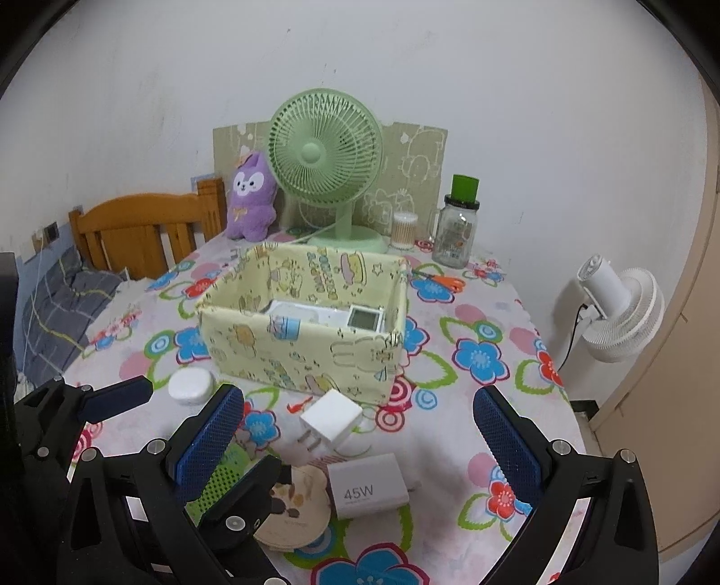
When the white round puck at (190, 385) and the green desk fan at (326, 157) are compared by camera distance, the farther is the green desk fan.
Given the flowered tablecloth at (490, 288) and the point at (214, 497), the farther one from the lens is the flowered tablecloth at (490, 288).
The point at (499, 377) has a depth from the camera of 0.303 m.
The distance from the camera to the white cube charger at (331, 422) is 0.226 m.
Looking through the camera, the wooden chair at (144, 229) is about 0.700 m away.
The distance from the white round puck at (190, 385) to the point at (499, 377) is 0.356 m.
